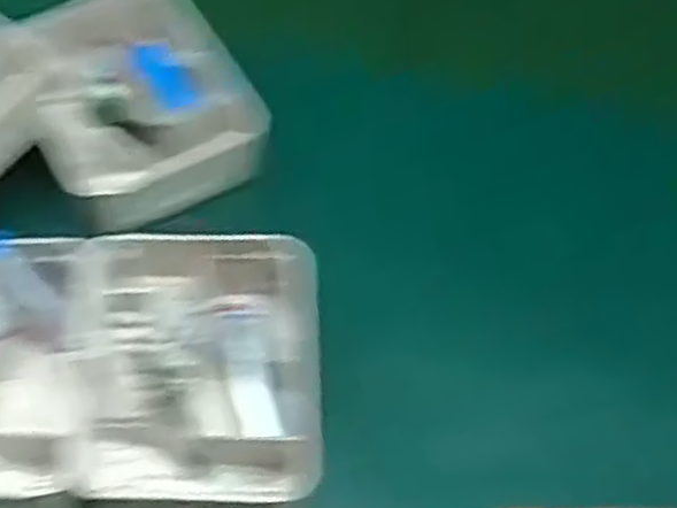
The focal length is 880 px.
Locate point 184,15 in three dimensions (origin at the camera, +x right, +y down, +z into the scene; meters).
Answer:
(-0.086, -0.128, 0.480)

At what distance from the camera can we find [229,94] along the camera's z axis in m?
0.464

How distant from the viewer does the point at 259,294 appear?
41.0 centimetres

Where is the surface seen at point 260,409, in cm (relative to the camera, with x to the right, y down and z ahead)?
(-3.7, 7.2, 40.4)

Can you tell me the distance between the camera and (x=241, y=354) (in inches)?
16.11

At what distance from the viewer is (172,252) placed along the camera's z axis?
0.416 m

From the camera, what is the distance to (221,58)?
473 mm

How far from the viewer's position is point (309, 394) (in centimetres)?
39.4

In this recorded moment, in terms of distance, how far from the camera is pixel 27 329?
38.4 cm

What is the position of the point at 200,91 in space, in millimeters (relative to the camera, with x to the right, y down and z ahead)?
(-75, -85, 468)

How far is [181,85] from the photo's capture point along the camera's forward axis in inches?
18.52

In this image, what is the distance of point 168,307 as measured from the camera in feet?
1.330
